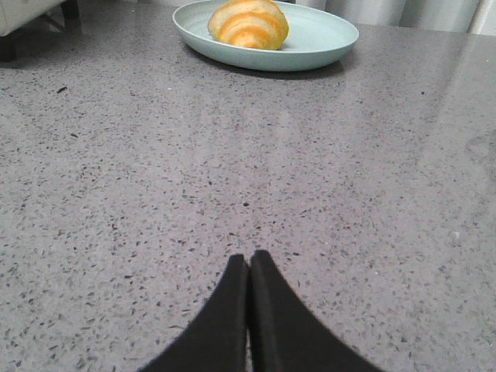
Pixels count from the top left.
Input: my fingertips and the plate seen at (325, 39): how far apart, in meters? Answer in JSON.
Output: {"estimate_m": 0.397}
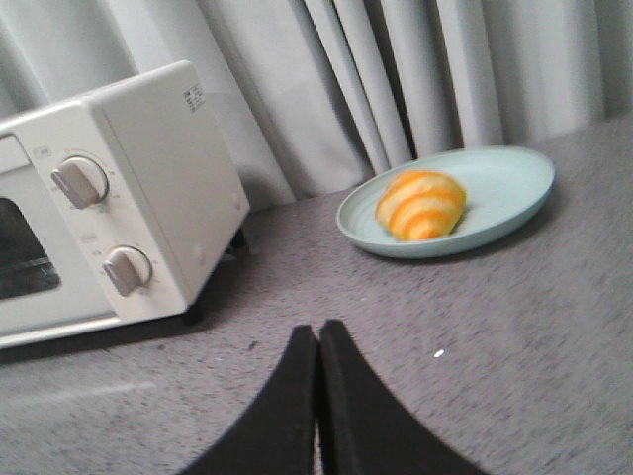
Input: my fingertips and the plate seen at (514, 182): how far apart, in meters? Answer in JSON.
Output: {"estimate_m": 0.413}
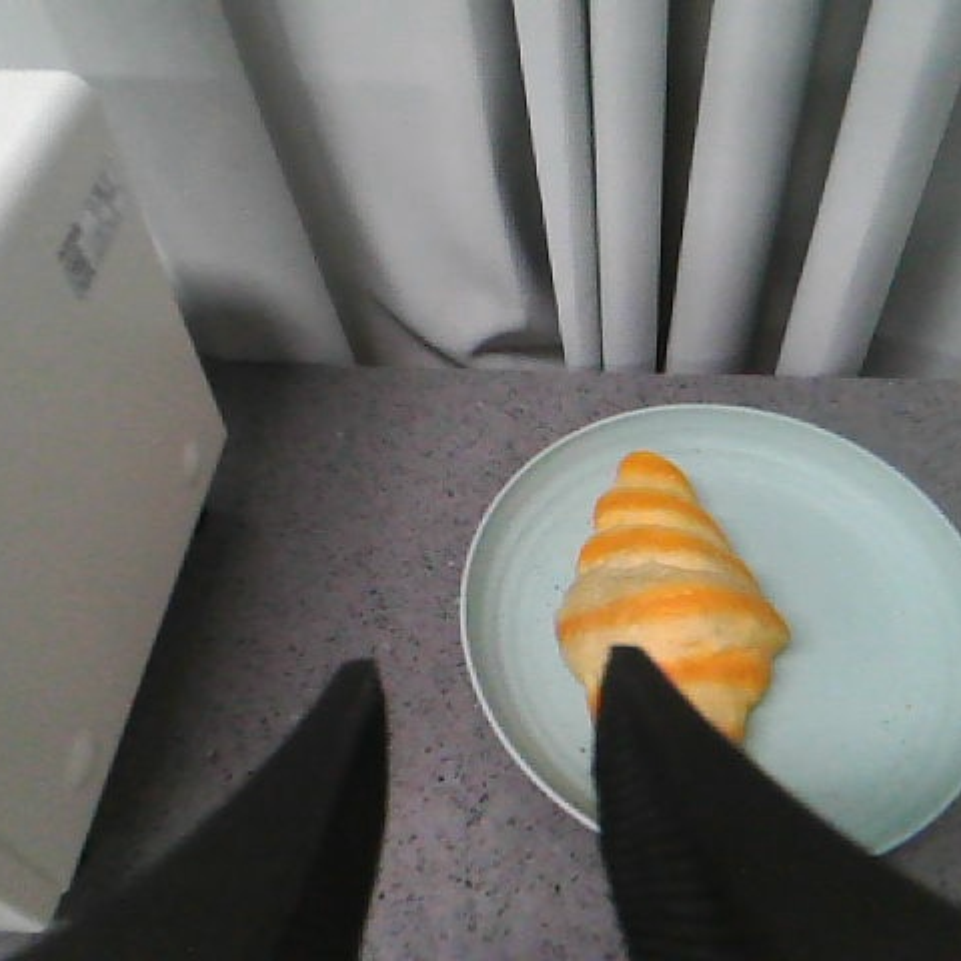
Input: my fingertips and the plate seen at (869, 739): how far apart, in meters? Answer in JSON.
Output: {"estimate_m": 0.292}
